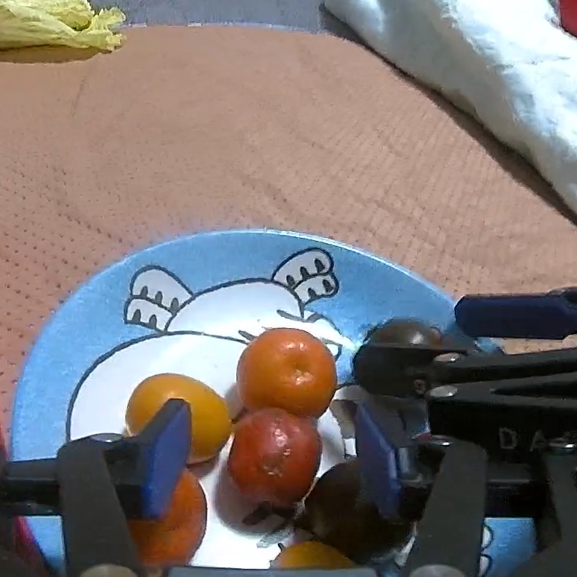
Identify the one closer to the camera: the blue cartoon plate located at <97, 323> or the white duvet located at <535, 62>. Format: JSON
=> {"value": "blue cartoon plate"}
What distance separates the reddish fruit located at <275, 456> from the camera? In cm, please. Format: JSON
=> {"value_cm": 17.1}
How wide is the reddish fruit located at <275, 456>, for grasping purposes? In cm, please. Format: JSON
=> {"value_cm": 3.0}
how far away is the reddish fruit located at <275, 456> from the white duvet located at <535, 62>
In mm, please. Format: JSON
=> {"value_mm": 411}
